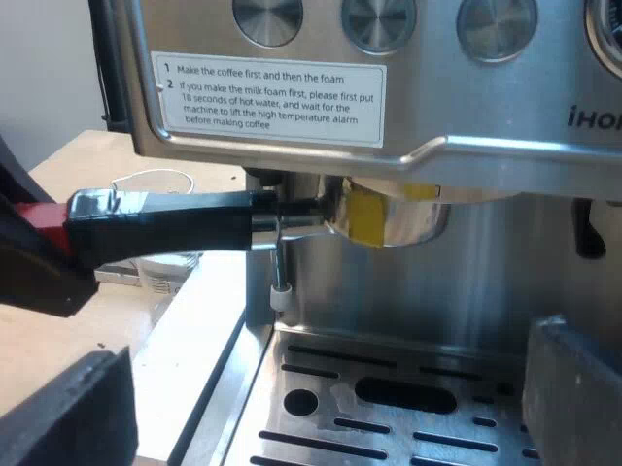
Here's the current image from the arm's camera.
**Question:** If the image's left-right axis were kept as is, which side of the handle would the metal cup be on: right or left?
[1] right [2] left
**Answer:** 1

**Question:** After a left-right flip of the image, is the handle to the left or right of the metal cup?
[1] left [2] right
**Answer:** 2

